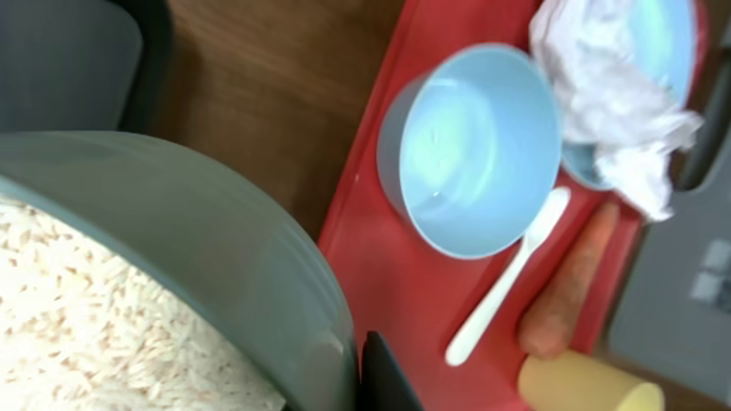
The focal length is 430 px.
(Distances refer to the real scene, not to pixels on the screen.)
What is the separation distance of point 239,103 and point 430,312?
0.630ft

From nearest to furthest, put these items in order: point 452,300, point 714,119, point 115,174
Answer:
point 115,174 → point 452,300 → point 714,119

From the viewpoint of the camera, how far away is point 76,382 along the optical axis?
92 mm

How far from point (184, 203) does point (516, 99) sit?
0.827 feet

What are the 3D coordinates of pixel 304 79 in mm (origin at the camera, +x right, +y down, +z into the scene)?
(-33, -69, 235)

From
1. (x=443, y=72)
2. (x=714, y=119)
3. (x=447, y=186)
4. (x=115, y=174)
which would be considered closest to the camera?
(x=115, y=174)

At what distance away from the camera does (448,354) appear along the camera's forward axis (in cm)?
32.0

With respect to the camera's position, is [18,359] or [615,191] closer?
[18,359]

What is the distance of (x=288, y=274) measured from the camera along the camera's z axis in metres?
0.072

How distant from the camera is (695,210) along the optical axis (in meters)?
0.405

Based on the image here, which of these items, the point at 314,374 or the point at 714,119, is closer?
the point at 314,374

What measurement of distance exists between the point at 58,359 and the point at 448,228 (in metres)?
0.219

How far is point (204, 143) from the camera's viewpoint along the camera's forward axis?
21.8 cm

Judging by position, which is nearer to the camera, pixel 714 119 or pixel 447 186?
pixel 447 186

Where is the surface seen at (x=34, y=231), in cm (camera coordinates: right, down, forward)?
(-6.7, 0.5, 8.5)

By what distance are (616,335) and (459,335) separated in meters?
0.212

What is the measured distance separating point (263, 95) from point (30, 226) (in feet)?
0.510

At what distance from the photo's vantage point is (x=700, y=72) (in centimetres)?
41.5

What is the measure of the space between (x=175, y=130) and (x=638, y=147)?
321 mm

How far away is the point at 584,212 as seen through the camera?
36.9cm

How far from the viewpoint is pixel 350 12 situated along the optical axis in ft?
0.786

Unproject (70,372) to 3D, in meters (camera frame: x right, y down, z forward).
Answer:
(-0.064, 0.036, 0.092)

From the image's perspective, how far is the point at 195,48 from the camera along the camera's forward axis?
207 millimetres
